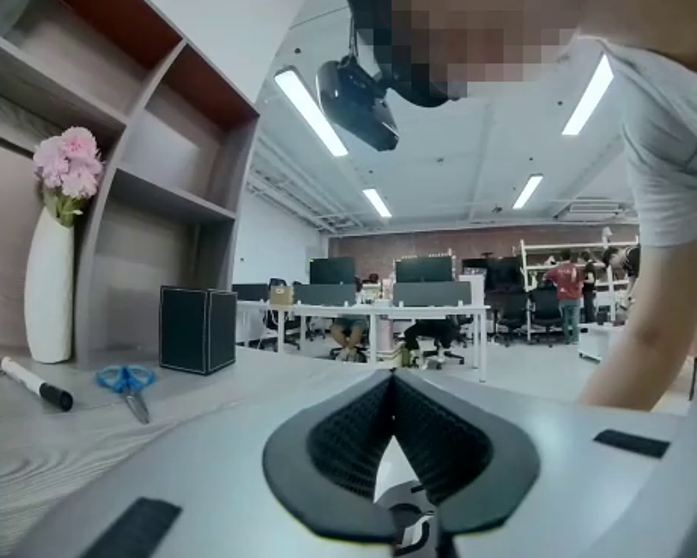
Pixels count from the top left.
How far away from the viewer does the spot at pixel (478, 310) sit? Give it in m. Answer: Estimated at 1.974 meters.
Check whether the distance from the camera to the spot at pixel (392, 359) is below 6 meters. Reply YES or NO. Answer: YES
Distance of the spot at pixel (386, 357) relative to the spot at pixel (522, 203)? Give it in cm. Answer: Roughly 354.4 centimeters.
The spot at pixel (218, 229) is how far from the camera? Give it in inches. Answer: 18.7 inches from the camera.
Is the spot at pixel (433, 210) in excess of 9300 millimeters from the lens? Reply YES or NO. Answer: NO
